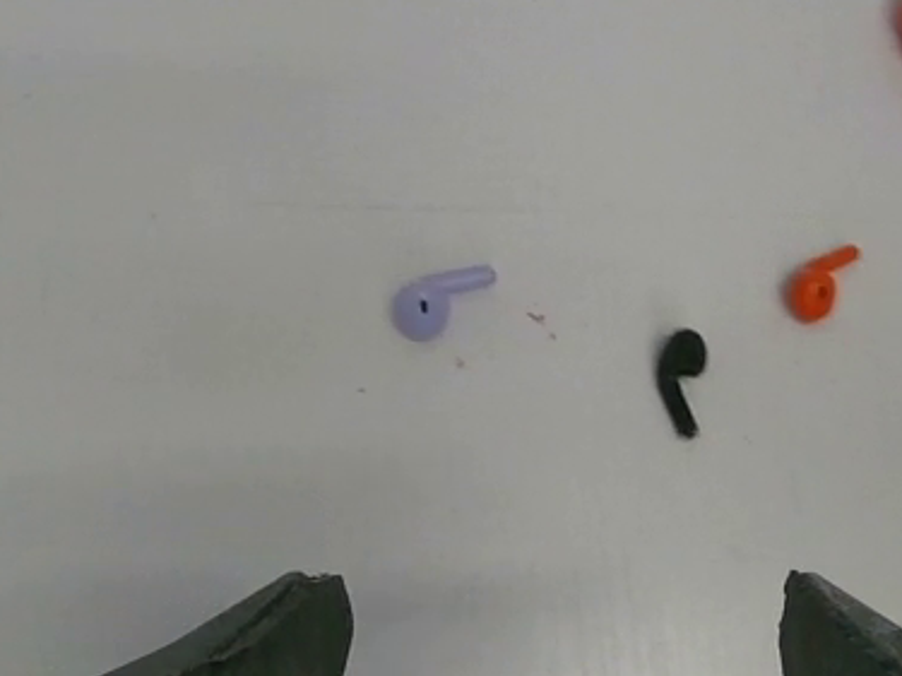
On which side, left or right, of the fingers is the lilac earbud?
Left
